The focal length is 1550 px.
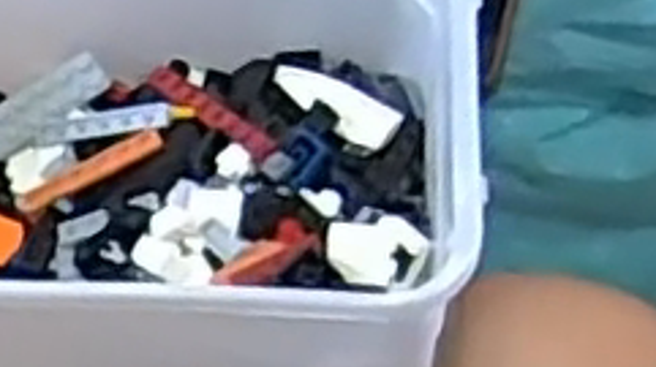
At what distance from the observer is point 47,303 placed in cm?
38.5

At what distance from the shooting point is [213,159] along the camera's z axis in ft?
1.557

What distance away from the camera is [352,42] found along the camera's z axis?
1.665ft

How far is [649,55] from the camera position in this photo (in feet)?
2.150

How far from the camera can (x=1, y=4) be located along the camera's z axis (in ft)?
1.643

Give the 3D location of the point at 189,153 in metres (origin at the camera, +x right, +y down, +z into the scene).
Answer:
(-0.043, -0.009, 0.477)

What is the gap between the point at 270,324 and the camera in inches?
15.26

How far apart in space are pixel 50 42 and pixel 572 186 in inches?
11.77

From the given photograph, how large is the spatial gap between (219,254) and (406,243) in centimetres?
5.6

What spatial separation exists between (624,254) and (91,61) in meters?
0.353

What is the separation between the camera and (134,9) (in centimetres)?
50.1

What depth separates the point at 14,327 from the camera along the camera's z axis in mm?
398

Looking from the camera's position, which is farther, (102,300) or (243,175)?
(243,175)

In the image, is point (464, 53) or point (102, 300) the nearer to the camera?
point (102, 300)

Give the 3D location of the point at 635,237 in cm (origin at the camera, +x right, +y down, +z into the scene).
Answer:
(15.1, 2.7, 76.1)

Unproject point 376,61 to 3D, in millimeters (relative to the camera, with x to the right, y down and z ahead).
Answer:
(16, -41, 512)

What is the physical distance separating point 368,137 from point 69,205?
9.5 centimetres

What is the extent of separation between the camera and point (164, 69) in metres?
0.511

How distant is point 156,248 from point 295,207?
4.3 centimetres

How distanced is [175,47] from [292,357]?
14.8 centimetres
